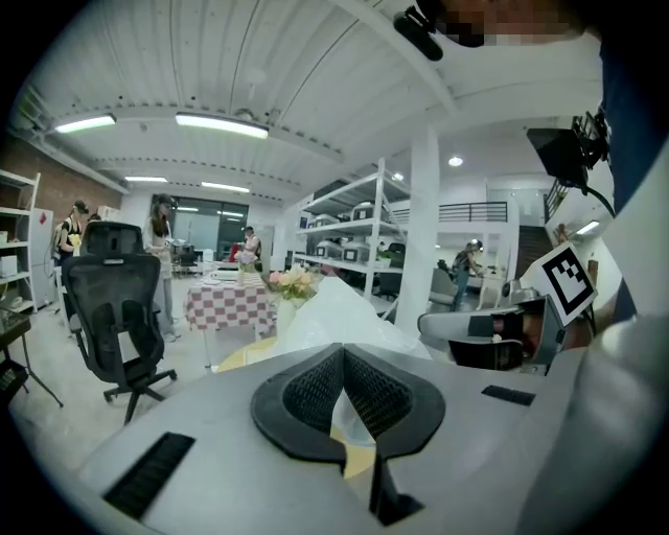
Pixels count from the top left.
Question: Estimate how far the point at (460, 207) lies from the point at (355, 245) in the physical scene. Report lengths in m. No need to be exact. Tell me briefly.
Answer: Somewhere around 6.9 m.

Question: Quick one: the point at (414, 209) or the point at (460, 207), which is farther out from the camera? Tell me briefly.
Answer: The point at (460, 207) lies farther out.

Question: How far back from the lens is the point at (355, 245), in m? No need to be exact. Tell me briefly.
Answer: Roughly 1.8 m.

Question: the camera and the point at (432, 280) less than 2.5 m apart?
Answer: yes

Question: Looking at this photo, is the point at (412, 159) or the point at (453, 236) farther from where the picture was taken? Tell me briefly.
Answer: My answer is the point at (453, 236).

